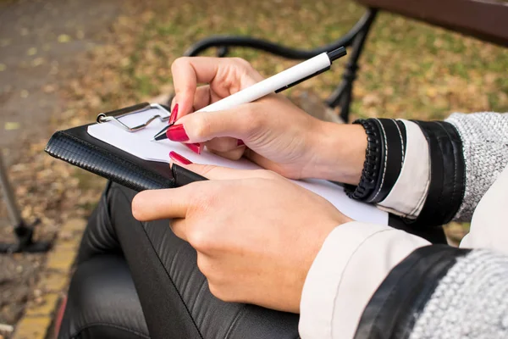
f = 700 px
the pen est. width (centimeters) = 1.2
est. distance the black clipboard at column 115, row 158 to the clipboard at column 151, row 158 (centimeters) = 2.7
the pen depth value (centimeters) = 51.4
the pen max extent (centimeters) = 15.4
